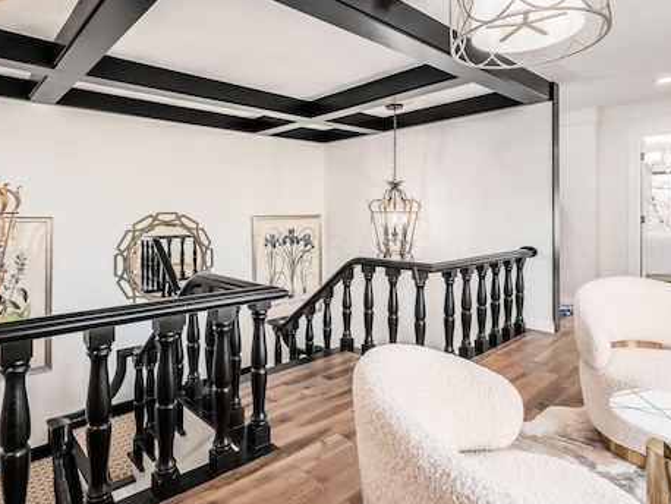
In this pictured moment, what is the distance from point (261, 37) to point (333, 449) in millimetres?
2603

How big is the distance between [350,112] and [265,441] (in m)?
3.32

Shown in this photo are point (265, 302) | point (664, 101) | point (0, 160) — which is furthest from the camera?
point (664, 101)

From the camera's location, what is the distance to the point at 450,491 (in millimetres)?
664

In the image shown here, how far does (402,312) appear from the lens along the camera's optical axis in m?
5.75

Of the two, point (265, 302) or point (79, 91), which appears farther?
point (79, 91)

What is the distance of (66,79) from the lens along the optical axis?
3284 millimetres

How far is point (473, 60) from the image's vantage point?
10.2 feet

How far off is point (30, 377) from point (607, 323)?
15.1 ft

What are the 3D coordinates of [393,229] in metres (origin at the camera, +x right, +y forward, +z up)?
(0.65, 4.97, 0.26)

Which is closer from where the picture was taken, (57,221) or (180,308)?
(180,308)

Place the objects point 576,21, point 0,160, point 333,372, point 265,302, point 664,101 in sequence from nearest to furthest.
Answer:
point 576,21
point 265,302
point 333,372
point 0,160
point 664,101

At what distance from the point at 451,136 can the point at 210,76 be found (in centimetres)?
271

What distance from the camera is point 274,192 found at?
5920mm

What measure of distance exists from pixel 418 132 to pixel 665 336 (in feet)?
11.9

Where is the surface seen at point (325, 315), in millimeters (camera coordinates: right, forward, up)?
(-72, 3429, -489)

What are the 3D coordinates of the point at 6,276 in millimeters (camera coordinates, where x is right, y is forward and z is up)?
(-2970, 4020, -216)

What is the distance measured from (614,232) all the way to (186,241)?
489 centimetres

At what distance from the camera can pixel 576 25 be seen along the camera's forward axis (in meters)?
1.65

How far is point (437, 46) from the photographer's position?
107 inches

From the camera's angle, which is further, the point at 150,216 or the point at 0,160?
the point at 150,216

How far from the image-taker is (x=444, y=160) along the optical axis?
5122 mm

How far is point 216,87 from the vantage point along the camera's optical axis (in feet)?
13.1
